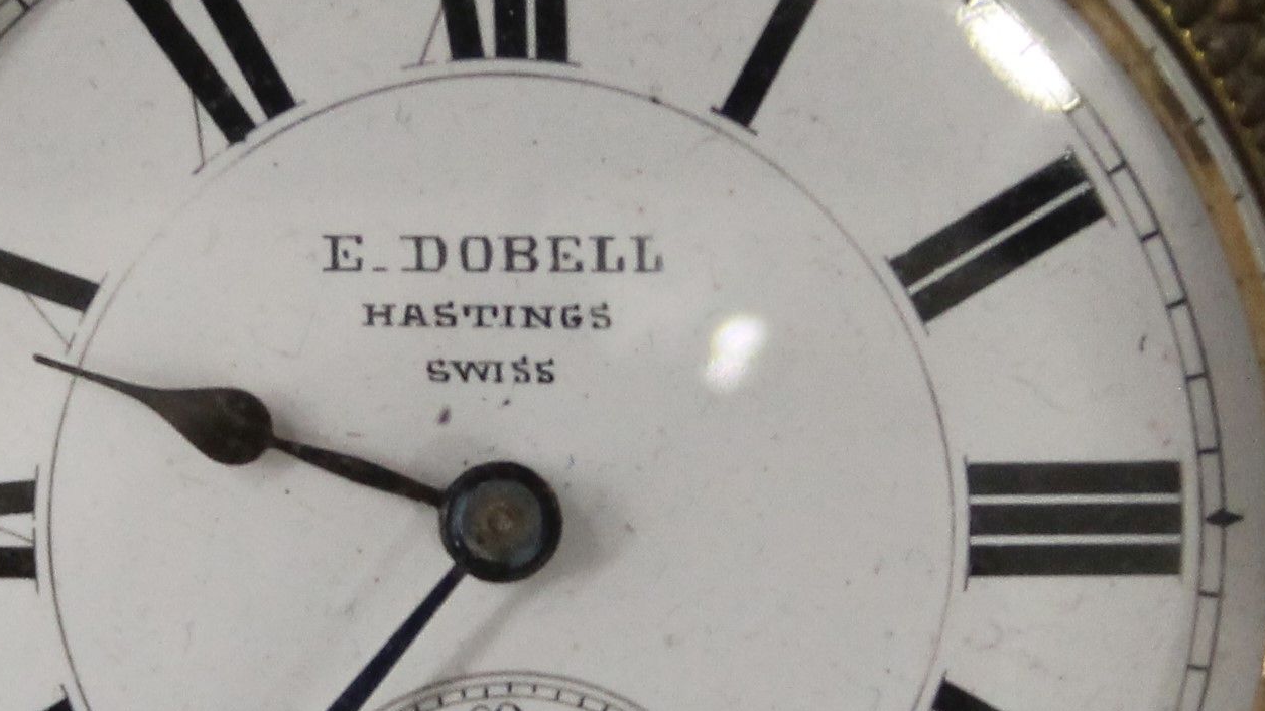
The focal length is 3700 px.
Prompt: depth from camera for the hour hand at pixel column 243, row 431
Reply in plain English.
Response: I'd say 13.5 cm.

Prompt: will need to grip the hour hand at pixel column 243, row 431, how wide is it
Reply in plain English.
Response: 0.3 cm wide.

